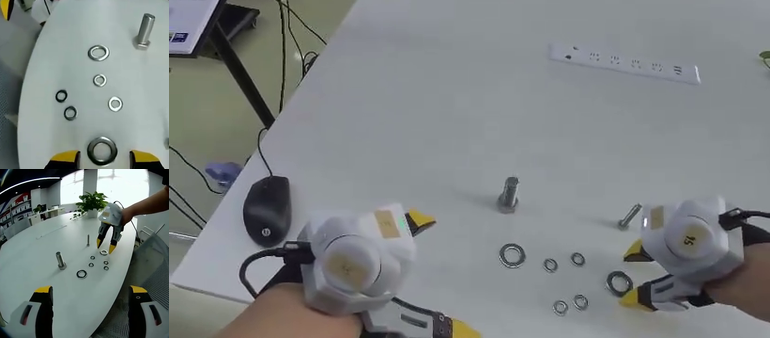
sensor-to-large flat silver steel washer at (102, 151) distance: 111 mm
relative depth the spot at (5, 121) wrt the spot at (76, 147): 30 mm
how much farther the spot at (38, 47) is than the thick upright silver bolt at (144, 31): 68 mm
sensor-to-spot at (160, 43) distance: 178 mm
